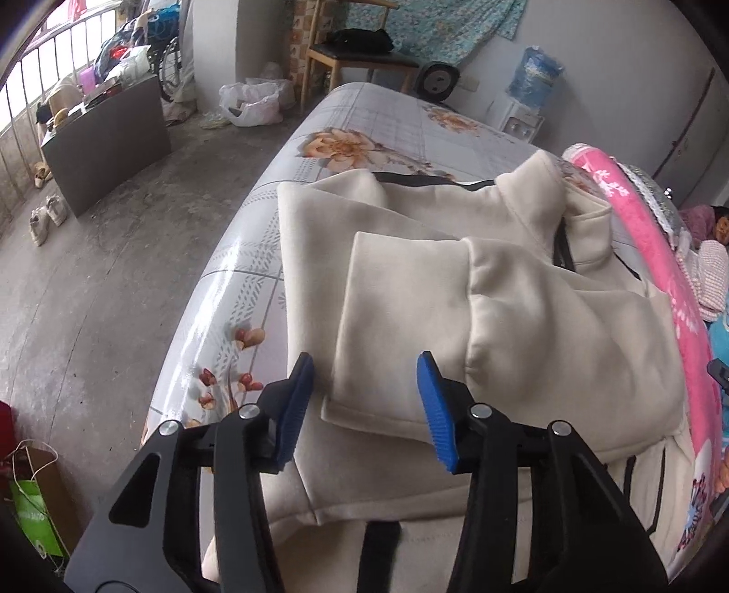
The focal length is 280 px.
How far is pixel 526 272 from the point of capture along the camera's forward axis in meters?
0.159

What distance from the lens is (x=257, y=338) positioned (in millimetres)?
143

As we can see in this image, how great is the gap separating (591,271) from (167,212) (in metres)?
1.087

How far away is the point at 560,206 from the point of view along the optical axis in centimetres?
20.7

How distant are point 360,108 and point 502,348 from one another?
35.1 cm

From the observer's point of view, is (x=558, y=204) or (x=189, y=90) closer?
(x=558, y=204)

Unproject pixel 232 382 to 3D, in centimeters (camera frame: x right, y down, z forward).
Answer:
(-7.0, 4.7, 12.8)

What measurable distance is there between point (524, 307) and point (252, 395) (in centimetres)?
15.7

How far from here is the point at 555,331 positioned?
147mm

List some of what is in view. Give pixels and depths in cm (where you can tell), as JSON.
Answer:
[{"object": "green paper bag", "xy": [34, 518]}, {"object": "folded sleeve", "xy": [401, 319], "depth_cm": 13.2}]

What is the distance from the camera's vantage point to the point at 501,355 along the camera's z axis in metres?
0.123

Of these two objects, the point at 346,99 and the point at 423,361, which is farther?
the point at 346,99

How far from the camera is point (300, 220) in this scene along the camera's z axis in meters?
0.163

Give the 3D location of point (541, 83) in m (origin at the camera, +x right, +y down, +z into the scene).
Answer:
(1.008, -1.194, 1.036)

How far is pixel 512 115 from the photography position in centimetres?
125.0

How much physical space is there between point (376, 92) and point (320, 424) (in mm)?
473

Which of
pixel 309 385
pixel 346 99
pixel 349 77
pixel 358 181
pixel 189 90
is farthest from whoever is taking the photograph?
pixel 349 77

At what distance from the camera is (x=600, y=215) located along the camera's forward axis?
0.225 meters
